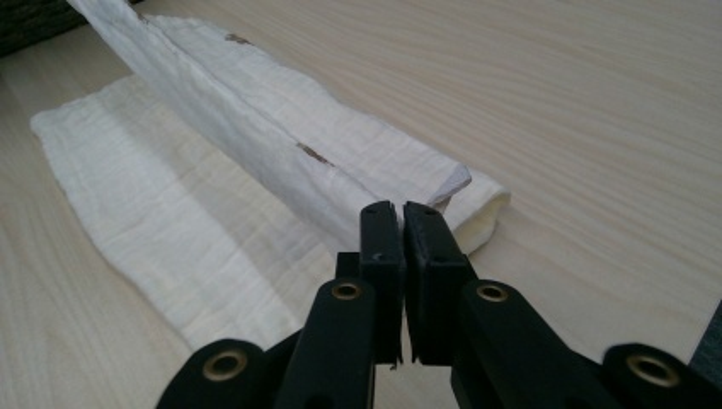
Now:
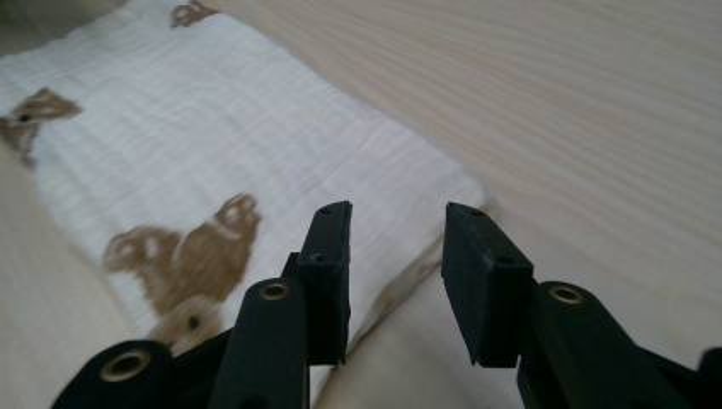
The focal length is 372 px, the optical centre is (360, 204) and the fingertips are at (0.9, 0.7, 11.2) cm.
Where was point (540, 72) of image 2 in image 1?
[527, 107]
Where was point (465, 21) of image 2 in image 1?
[460, 60]
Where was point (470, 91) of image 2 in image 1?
[466, 122]
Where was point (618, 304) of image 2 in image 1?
[598, 315]
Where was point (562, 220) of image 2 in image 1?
[549, 240]
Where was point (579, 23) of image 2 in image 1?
[561, 62]
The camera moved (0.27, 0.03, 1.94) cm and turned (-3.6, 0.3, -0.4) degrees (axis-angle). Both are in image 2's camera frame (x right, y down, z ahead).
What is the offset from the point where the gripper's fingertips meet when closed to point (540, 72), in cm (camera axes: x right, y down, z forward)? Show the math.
In image 1: (527, 107)
Lens distortion: small
With the camera's turn undone = (527, 107) rotated by (3.6, -0.3, 0.4) degrees = (529, 83)
Disparity in x = 529 - 540 = -11 px
Pixels from centre = 529 - 360 = 169 px
Depth = (focal length * move right - pixels from centre * move ahead) / disparity = (372 * 0.27 - 169 * 1.94) / (-11) = (100.44 - 327.86) / (-11) = -227.42 / (-11) = 20.7 cm
Right of the camera = (x - centre x) * depth / focal length = (540 - 360) * 20.7 / 372 = 10.0 cm
Down from the camera = (y - centre y) * depth / focal length = (72 - 204) * 20.7 / 372 = -7.3 cm
From the fingertips = (right, down, depth) - fingertips = (10.0, -7.3, 20.7) - (0.9, 0.7, 11.2) = (9.1, -8.0, 9.5) cm
Between the fingers? no
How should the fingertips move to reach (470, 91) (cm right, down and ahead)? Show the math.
In image 1: (466, 122)
Lens distortion: small
With the camera's turn undone = (466, 122) rotated by (3.6, -0.3, 0.4) degrees = (466, 98)
Disparity in y = 98 - 91 = 7 px, too small to triangulate
Depth ~ 20.7 cm
Right of the camera = (x - centre x) * depth / focal length = (470 - 360) * 20.7 / 372 = 6.1 cm
Down from the camera = (y - centre y) * depth / focal length = (91 - 204) * 20.7 / 372 = -6.3 cm
From the fingertips = (right, down, depth) - fingertips = (6.1, -6.3, 20.7) - (0.9, 0.7, 11.2) = (5.2, -7.0, 9.5) cm
Between the fingers? no
